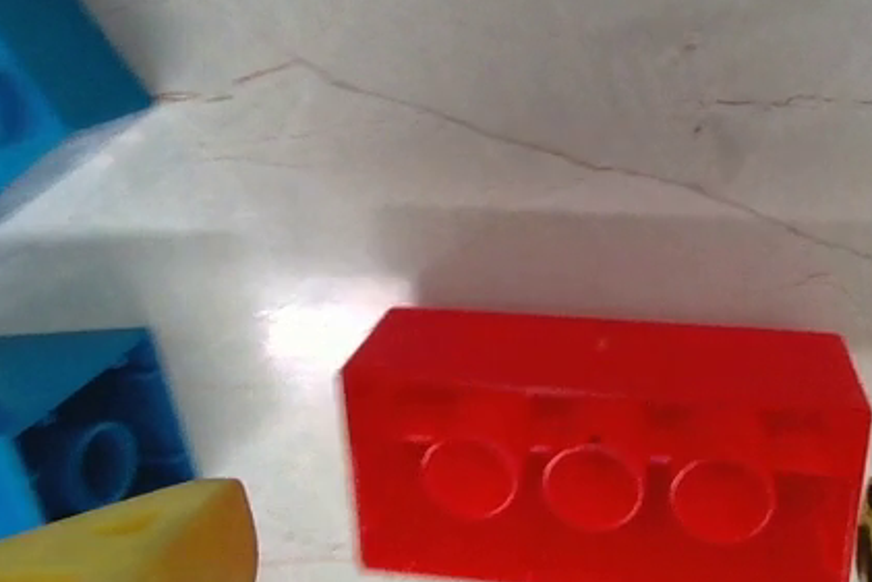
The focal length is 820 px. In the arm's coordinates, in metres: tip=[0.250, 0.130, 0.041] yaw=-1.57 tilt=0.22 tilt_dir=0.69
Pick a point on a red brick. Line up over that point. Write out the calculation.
Red brick: at (603, 440)
Where the gripper would land: (562, 480)
Gap right in the image ~ 0.005 m
Gap up in the image ~ 0.006 m
Image right, in the arm's axes = (cos(yaw), sin(yaw)) = (cos(-1.57), sin(-1.57)) = (0.001, -1.000)
Image up, in the arm's axes = (-sin(yaw), cos(yaw)) = (1.000, 0.001)
Move = gap right * image right + gap up * image up = 0.005 * (0.001, -1.000) + 0.006 * (1.000, 0.001) = (0.006, -0.005) m
Target = tip + move = (0.250, 0.130) + (0.006, -0.005) = (0.256, 0.125) m
Length of the move = sqrt(0.006**2 + (-0.005)**2) = 0.008 m
Lined up before the move (within 0.02 m)? 0.008 < 0.02, so yes
